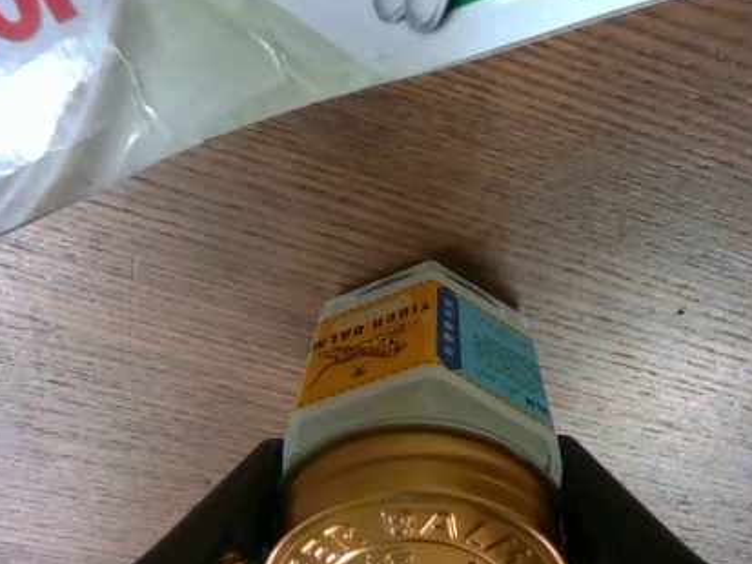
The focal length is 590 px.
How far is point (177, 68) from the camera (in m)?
0.06
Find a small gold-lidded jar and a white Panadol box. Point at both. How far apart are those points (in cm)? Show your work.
Small gold-lidded jar: at (419, 510), depth ~ 6.6 cm
White Panadol box: at (55, 51), depth ~ 6.1 cm
Gap across the image ~ 6.2 cm
Depth gap = 6.6 - 6.1 = 0.5 cm
Straight-line distance = sqrt(gap across the image**2 + depth gap**2) = sqrt(6.2**2 + 0.5**2) = 6.2 cm
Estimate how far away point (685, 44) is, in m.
0.09
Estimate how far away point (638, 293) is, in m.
0.11
